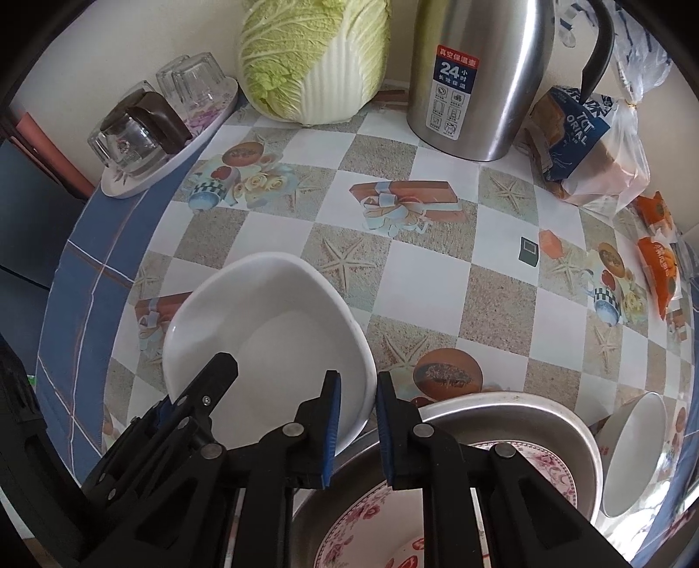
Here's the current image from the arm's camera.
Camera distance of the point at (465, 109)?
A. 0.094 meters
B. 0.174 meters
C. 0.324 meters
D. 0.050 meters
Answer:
B
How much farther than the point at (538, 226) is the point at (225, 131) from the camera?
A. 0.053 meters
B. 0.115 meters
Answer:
A
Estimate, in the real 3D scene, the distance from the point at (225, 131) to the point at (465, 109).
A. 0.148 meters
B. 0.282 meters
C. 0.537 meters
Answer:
B
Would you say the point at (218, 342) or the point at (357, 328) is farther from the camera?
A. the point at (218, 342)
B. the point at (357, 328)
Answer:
A
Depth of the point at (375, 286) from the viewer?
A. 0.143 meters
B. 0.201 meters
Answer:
B
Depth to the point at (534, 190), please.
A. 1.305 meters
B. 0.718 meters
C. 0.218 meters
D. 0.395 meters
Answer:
C
